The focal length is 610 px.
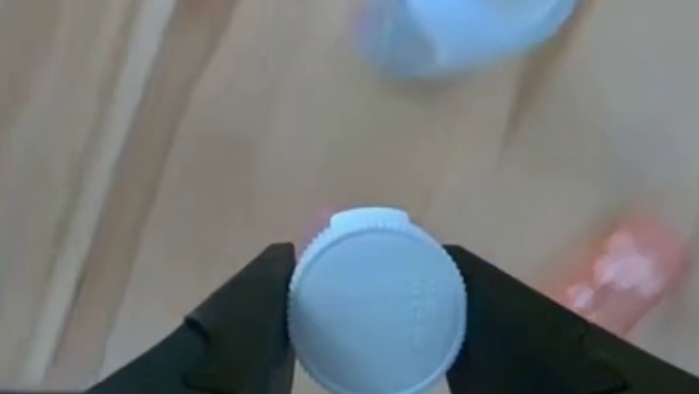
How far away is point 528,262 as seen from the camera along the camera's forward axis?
0.641ft

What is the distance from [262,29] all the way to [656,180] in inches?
5.36

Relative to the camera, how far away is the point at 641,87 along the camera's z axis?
20.0cm

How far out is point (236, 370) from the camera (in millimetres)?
63

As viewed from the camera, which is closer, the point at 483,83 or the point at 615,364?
the point at 615,364

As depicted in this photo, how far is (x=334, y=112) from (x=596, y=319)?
0.109 m

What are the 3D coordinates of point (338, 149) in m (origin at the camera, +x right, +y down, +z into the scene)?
(-0.004, -0.014, 0.177)

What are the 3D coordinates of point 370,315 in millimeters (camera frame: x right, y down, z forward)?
(3, 16, 86)

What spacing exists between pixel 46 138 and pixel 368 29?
3.72 inches

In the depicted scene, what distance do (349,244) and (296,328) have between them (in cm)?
1.4

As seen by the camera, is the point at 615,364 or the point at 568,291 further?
the point at 568,291

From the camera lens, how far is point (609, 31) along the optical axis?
0.640 feet

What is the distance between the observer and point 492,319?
82mm

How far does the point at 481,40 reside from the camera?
124 mm

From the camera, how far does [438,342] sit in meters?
0.087

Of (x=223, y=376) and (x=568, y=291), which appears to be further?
(x=568, y=291)

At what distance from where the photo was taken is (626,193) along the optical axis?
202mm
